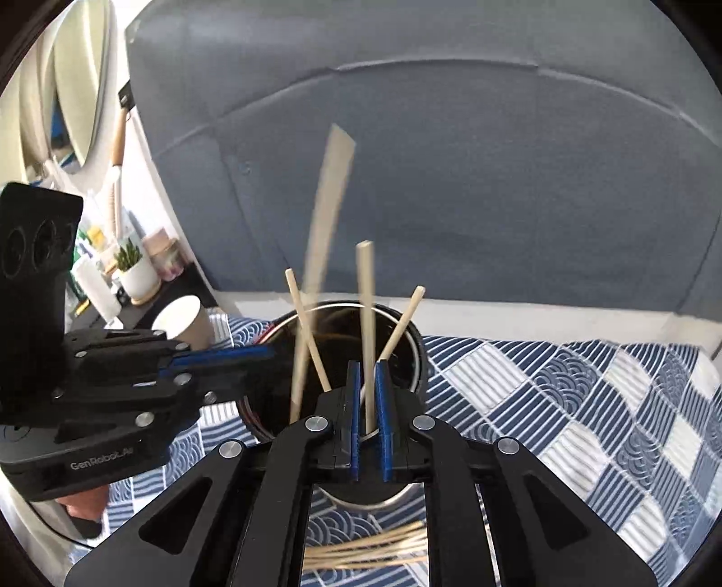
the spot at 156,237 camera distance: 42.5 centimeters
nearest to cam (the spot at 183,305|the spot at 457,86): the spot at 457,86
the spot at 399,500 distance from viewpoint: 20.4 centimeters
Distance (the spot at 253,104, the spot at 452,398): 41.6 centimeters
range offset the spot at 452,398 behind the spot at 533,482: 22.9 centimeters
sensor-to-spot at 253,104 distance: 26.0 centimeters
the spot at 399,500 / the spot at 457,86 distance: 39.3 centimeters
